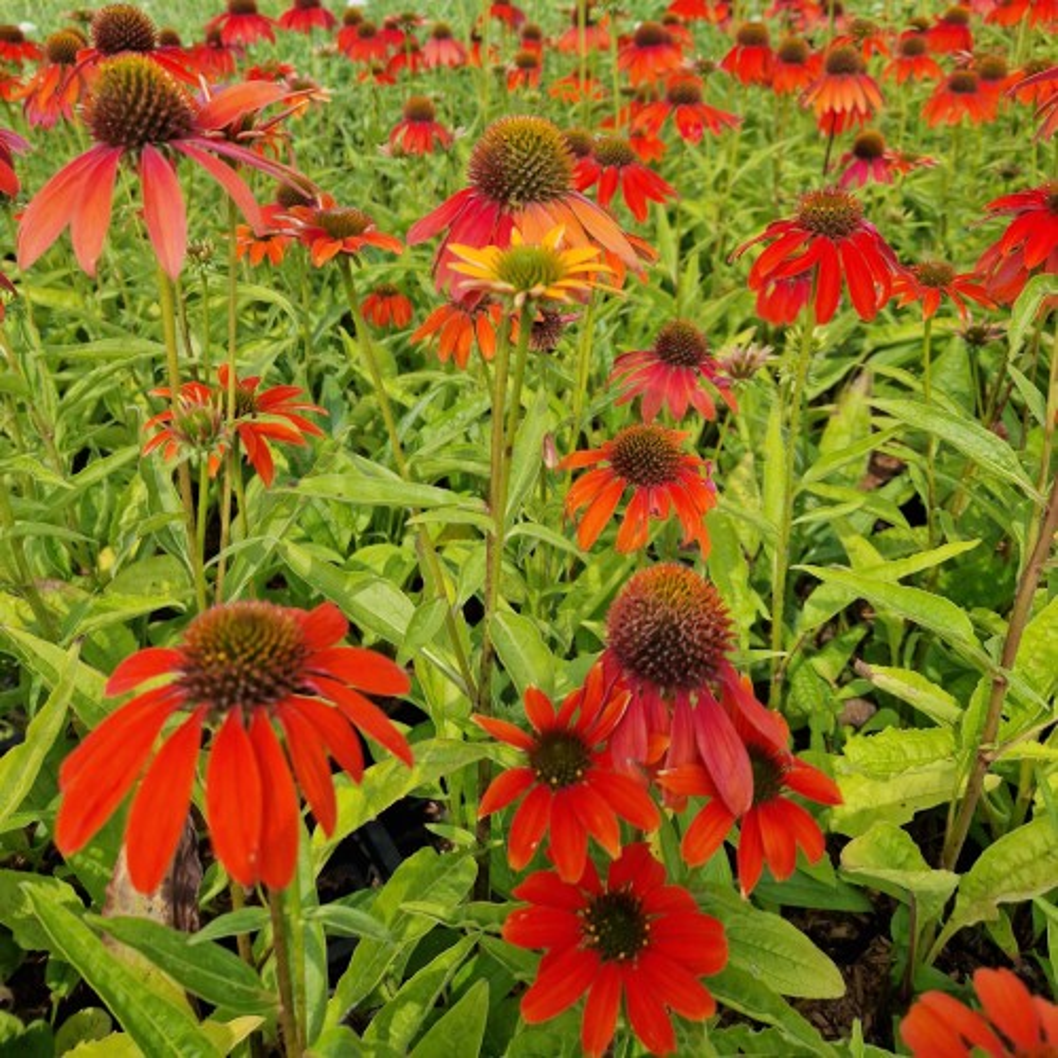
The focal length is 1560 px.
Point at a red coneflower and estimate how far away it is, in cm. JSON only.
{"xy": [246, 743], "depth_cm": 38.1}
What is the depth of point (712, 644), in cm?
47.9
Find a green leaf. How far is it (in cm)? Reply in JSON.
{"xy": [193, 963], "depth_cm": 43.8}
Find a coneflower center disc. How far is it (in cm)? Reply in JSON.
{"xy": [242, 657], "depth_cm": 39.4}
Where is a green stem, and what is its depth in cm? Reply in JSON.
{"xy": [790, 504], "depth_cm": 67.8}
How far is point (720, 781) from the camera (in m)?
0.456
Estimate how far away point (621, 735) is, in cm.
47.7
